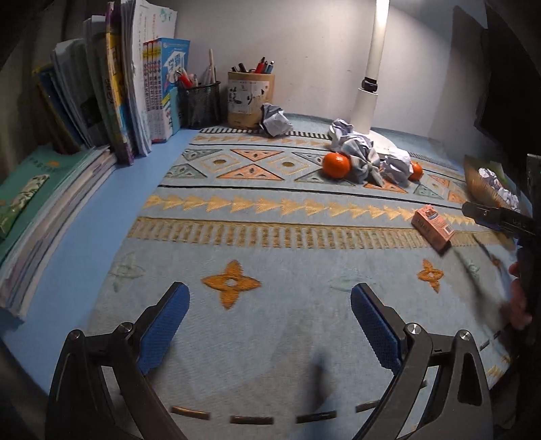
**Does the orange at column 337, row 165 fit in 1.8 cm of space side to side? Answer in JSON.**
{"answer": false}

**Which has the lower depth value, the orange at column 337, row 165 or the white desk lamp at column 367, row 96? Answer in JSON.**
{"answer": "orange"}

